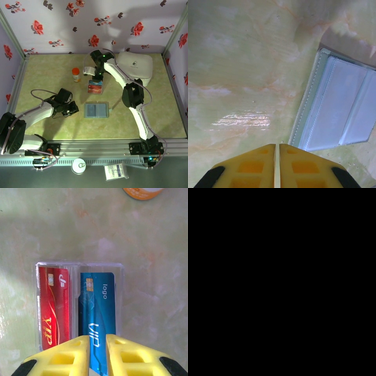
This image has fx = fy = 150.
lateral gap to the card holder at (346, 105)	74 mm to the right.
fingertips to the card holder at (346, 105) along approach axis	71 mm.
